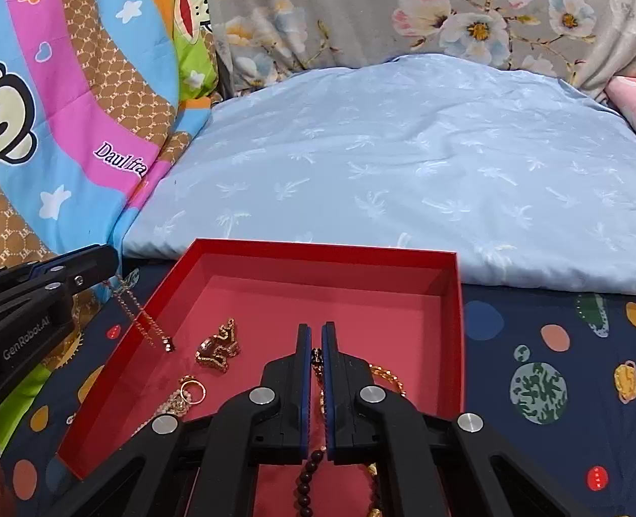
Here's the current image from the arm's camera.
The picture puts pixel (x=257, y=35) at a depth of 82.0 cm.
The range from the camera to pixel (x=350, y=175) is 37.0 cm.
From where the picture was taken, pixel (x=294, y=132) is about 51.7 cm away.
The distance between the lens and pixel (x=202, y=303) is 29.3 cm.
